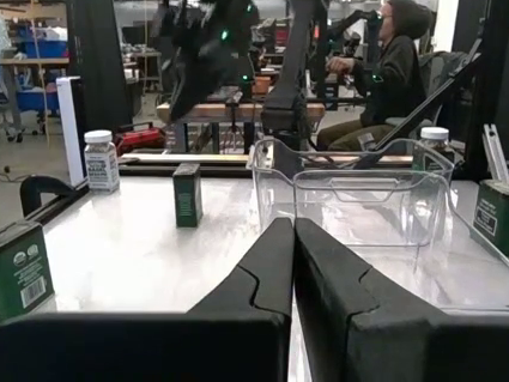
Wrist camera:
The direction from the boxy spices to the jar in the image: down or up?
Up.
Is the jar thinner than 7 cm across?
Yes.
Suppose the jar doesn't move. Would the boxy spices have to travel farther from the camera or closer to the camera to reach it?
Farther.
